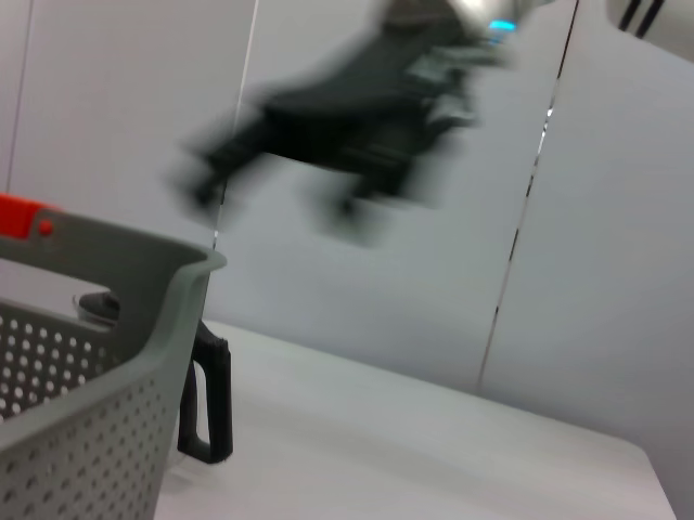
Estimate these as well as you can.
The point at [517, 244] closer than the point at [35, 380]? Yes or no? no
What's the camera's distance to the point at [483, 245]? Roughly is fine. about 857mm
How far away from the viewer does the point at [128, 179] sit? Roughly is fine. about 698mm
